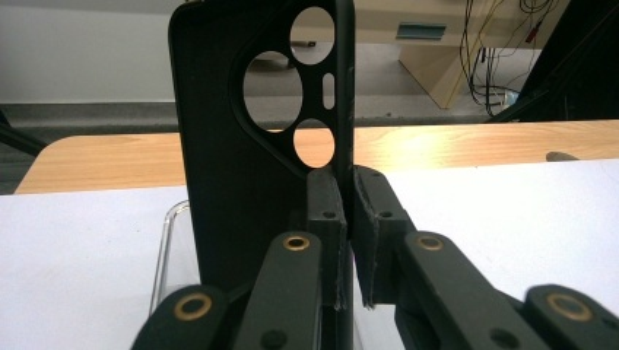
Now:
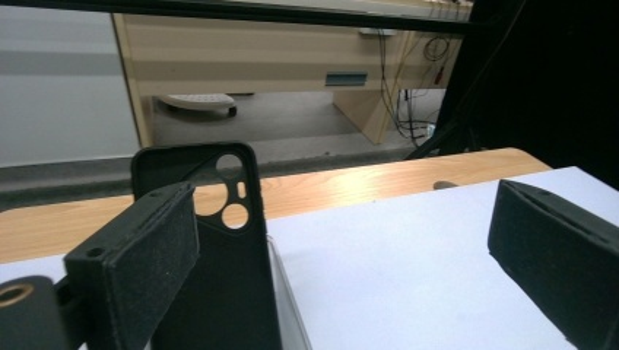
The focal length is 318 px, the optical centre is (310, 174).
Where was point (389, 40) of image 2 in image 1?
out of view
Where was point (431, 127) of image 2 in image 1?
[510, 95]
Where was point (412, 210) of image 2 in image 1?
[525, 184]
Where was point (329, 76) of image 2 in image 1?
[402, 27]
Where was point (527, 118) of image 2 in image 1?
out of view
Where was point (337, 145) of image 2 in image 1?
[401, 106]
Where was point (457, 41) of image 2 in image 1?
out of view
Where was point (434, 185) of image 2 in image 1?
[547, 156]
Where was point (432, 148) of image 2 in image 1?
[513, 117]
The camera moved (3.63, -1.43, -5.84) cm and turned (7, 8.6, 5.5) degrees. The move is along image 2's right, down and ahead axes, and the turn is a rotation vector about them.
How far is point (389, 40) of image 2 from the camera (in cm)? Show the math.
Same point in image 1: out of view, so can't triangulate
Depth by eye ≈ 144.2 cm
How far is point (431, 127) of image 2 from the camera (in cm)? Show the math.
Same point in image 1: (510, 95)
Lens distortion: small
With the camera's turn undone = (510, 95) rotated by (-7, -8.6, -5.5) degrees = (439, 125)
Shift in x = 439 - 431 = 8 px, too small to triangulate
Depth by eye ≈ 192.0 cm
